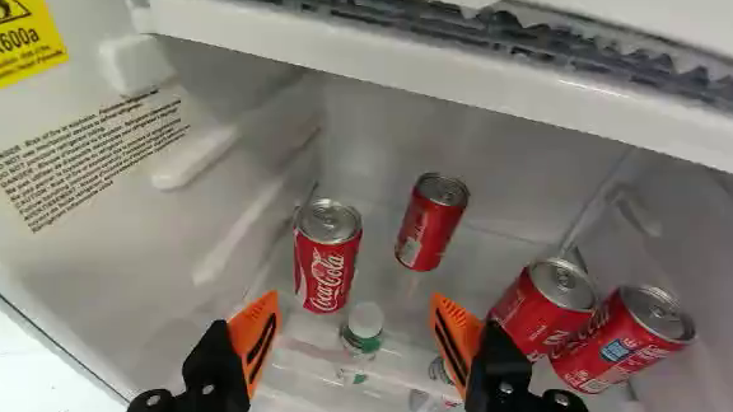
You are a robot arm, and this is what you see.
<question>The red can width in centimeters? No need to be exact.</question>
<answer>5 cm</answer>
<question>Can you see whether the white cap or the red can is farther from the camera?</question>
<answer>The white cap</answer>
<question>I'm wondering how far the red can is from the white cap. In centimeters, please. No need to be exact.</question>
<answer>12 cm</answer>
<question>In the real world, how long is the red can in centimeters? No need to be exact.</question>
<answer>11 cm</answer>
